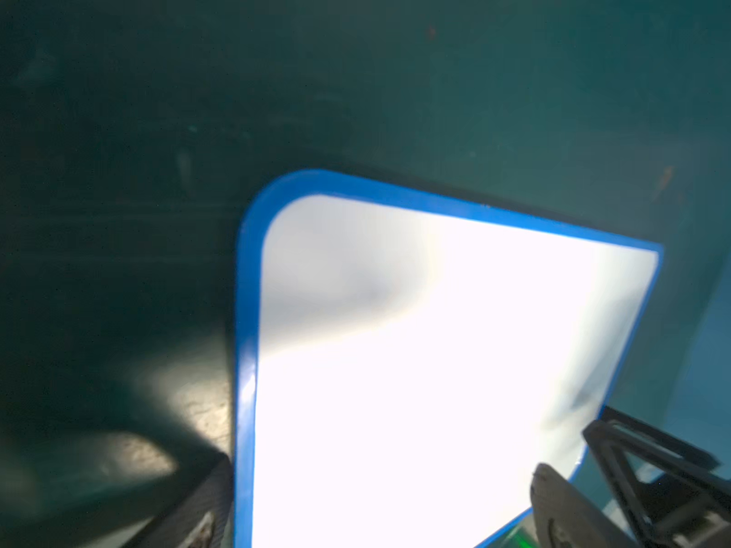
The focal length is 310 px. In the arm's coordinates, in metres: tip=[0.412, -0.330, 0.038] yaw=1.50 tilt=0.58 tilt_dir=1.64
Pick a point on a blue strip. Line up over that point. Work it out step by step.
Blue strip: at (296, 185)
Spot straight below the gripper: (348, 412)
Error right in the image: about -0.011 m
Error up in the image: about 0.075 m
Image right, in the arm's axes = (cos(yaw), sin(yaw)) = (cos(1.50), sin(1.50)) = (0.071, 0.997)
Image up, in the arm's axes = (-sin(yaw), cos(yaw)) = (-0.997, 0.071)
Move = error right * image right + error up * image up = -0.011 * (0.071, 0.997) + 0.075 * (-0.997, 0.071) = (-0.076, -0.006) m
New position = tip + move = (0.412, -0.330) + (-0.076, -0.006) = (0.336, -0.336) m
Distance to move = sqrt((-0.076)^2 + (-0.006)^2) = 0.076 m
Lined up to begin with (within 0.02 m)? 0.076 >= 0.02, so no
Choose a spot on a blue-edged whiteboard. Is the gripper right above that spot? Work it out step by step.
Blue-edged whiteboard: at (436, 320)
Spot straight below the gripper: (348, 412)
Error right in the image: about 0.040 m
Error up in the image: about 0.024 m
Image right, in the arm's axes = (cos(yaw), sin(yaw)) = (cos(1.50), sin(1.50)) = (0.071, 0.997)
Image up, in the arm's axes = (-sin(yaw), cos(yaw)) = (-0.997, 0.071)
Move = error right * image right + error up * image up = 0.040 * (0.071, 0.997) + 0.024 * (-0.997, 0.071) = (-0.021, 0.042) m
New position = tip + move = (0.412, -0.330) + (-0.021, 0.042) = (0.391, -0.288) m
Distance to move = sqrt((-0.021)^2 + 0.042^2) = 0.047 m
Lined up (within 0.02 m)? 0.047 >= 0.02, so no
